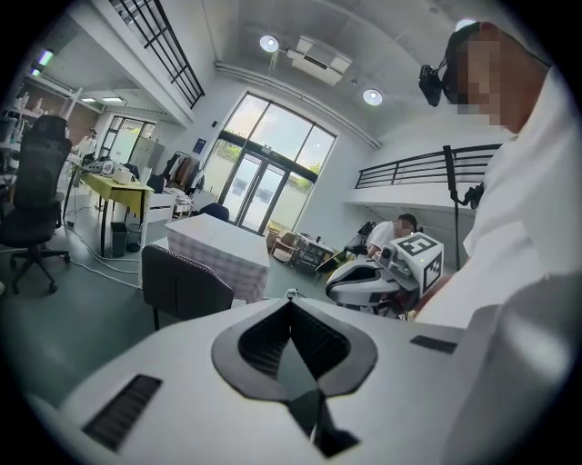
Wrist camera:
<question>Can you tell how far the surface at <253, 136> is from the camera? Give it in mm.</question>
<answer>About 3776 mm</answer>
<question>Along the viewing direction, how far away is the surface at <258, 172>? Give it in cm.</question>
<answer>About 408.2 cm</answer>
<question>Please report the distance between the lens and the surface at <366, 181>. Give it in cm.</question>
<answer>About 400.0 cm</answer>
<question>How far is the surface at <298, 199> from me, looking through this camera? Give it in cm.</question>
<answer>About 445.4 cm</answer>
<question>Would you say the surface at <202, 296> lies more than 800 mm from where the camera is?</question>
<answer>No</answer>
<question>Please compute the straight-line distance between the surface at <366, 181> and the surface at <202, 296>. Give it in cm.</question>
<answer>About 491.6 cm</answer>
